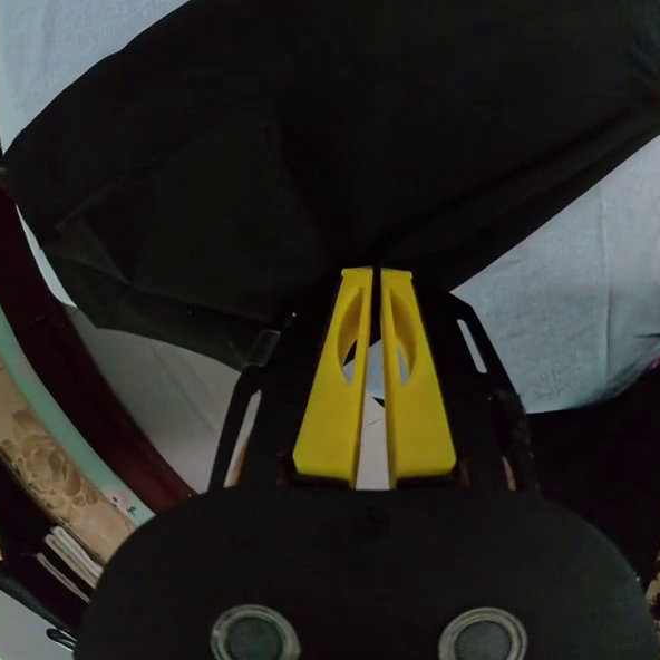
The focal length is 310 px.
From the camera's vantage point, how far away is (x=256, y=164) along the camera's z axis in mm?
137

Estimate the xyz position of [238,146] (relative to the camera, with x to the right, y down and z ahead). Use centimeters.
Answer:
(-4.8, -8.7, 13.3)

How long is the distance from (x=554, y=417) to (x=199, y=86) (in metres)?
0.35

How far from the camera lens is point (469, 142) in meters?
0.14

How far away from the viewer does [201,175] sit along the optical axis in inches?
5.41

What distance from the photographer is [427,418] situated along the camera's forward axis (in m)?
0.07

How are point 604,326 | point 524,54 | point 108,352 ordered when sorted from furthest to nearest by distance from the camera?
point 108,352 > point 604,326 > point 524,54

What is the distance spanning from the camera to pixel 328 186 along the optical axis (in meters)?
0.14

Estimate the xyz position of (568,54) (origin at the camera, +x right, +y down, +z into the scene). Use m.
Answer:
(0.162, -0.186, 0.117)

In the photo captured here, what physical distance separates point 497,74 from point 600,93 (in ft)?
0.34

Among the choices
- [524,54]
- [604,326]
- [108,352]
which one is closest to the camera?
[524,54]

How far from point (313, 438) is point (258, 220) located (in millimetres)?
114

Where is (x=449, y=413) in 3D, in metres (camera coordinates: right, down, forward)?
(0.029, 0.021, 0.072)

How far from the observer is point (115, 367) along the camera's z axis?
998 millimetres

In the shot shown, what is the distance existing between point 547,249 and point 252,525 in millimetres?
219

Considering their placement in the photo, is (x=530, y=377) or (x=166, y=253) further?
(x=530, y=377)

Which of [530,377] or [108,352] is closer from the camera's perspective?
[530,377]

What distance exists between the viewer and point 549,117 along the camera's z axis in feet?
0.45

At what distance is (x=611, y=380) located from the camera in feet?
0.72

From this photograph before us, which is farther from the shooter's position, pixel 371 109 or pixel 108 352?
pixel 108 352

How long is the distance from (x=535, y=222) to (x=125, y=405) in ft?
4.30

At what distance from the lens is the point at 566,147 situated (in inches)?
5.66

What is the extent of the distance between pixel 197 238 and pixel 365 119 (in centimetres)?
10.5
